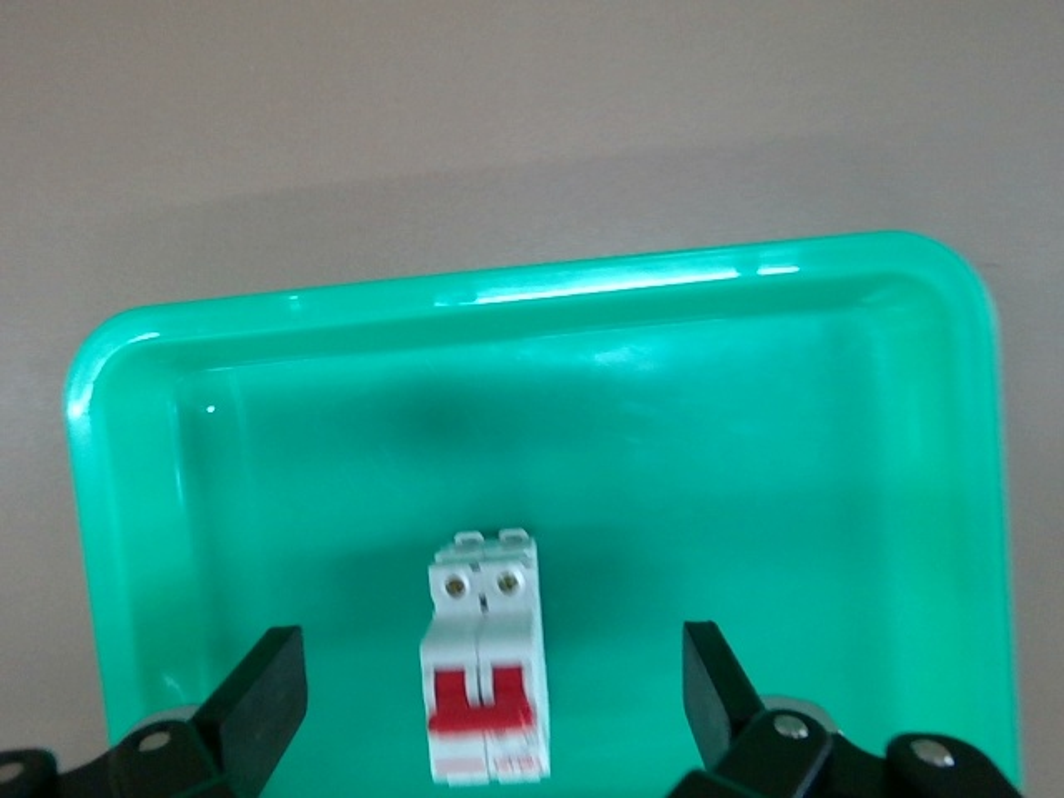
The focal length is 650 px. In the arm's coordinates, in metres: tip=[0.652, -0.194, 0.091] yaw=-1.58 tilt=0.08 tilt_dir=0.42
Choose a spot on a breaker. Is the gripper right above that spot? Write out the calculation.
Breaker: pixel (482, 647)
Going straight down, the gripper lands at: (508, 567)
Error right in the picture ≈ -0.008 m
Error up in the picture ≈ -0.019 m
Picture right, in the arm's axes = (cos(yaw), sin(yaw)) = (cos(-1.58), sin(-1.58)) = (-0.009, -1.000)
Picture up, in the arm's axes = (-sin(yaw), cos(yaw)) = (1.000, -0.009)
Move = error right × picture right + error up × picture up = -0.008 × (-0.009, -1.000) + (-0.019) × (1.000, -0.009) = (-0.019, 0.008) m
Target = tip + move = (0.652, -0.194) + (-0.019, 0.008) = (0.633, -0.186) m
Length of the move = √((-0.019)² + 0.008²) = 0.021 m
Lined up (within 0.02 m)? 0.021 ≥ 0.02, so no
